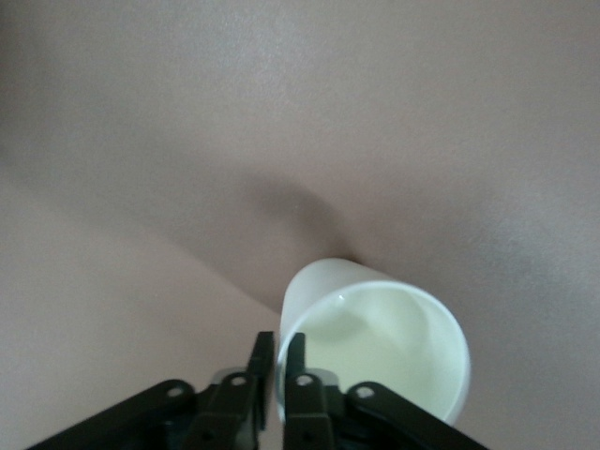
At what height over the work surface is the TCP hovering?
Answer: The tips are 6.8 centimetres up.
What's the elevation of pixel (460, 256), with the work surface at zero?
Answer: Its height is 0.0 centimetres.
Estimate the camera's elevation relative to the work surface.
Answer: The camera is at 21.0 centimetres.
